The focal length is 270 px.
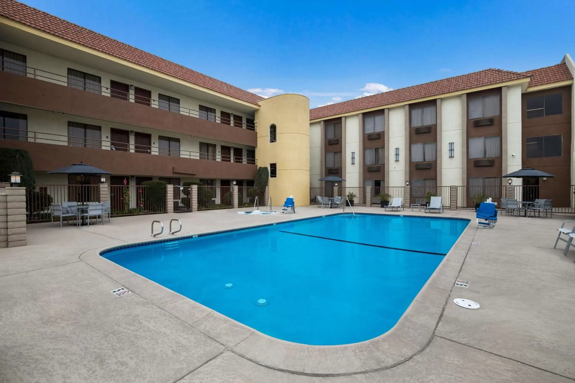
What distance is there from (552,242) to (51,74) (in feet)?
72.4

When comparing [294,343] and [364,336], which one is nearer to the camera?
[294,343]

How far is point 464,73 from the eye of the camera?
69.4 feet

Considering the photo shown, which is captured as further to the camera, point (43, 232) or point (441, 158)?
point (441, 158)

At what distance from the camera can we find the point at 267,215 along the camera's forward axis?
1553 centimetres

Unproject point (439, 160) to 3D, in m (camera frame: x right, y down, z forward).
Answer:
(11.87, -2.39, 21.11)

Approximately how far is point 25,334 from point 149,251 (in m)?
4.80

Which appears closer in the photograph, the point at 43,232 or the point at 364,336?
the point at 364,336

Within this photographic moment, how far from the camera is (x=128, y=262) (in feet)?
21.6

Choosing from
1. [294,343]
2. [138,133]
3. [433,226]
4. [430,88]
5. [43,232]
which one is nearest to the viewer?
[294,343]

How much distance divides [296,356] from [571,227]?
50.9ft

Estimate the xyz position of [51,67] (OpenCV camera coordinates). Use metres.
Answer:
(-12.62, -6.63, 14.45)

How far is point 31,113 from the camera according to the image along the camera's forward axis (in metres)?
13.9

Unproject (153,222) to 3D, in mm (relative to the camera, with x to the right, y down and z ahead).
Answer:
(-3945, 900, 7957)

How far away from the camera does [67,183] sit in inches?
614

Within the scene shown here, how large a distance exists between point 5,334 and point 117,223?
10159mm

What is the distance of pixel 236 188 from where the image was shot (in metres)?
20.1

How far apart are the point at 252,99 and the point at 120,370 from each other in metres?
24.6

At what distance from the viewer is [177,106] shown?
2025cm

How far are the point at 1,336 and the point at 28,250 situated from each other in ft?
16.2

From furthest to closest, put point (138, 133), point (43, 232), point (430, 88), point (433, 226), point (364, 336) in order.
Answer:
point (430, 88) → point (138, 133) → point (433, 226) → point (43, 232) → point (364, 336)

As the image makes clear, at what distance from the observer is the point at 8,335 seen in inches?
109

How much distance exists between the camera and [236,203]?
20406 mm
